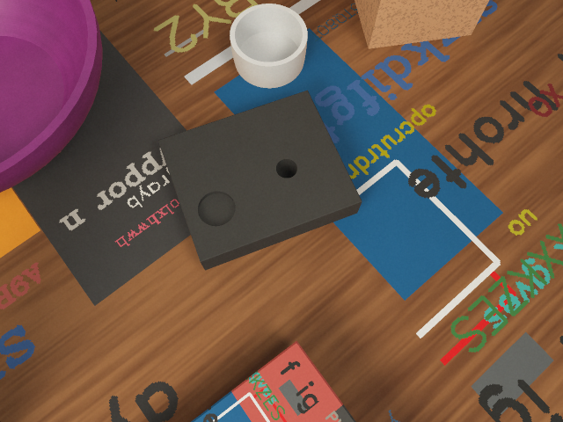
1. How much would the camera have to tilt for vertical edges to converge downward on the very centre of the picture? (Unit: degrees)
21
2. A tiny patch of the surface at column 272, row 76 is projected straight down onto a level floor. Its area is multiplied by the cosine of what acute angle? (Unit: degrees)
88
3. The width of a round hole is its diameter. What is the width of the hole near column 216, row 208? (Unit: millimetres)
19
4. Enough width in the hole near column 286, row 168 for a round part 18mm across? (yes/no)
no
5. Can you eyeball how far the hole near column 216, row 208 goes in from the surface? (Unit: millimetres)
3
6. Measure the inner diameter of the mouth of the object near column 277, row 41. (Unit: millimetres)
40
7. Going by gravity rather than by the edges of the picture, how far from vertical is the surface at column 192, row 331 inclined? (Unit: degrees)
90
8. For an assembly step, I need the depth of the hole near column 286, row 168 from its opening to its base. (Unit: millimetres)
14
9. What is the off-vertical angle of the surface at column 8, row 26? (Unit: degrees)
57
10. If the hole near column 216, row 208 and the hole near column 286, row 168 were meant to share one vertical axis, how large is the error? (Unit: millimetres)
43
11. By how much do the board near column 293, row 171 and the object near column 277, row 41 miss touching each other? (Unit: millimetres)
18
